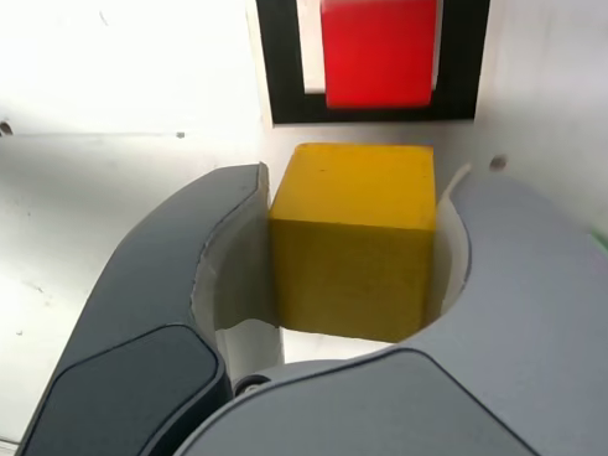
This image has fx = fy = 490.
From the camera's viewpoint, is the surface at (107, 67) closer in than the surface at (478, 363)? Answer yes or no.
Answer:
no
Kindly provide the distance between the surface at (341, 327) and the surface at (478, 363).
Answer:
6.7 cm
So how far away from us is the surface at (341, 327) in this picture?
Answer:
12.8 cm
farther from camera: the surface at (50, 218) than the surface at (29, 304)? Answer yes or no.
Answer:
no
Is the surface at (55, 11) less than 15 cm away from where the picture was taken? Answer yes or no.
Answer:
no
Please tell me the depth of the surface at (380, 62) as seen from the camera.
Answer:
18.0 cm
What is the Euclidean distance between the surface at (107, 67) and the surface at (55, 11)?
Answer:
3.4 cm
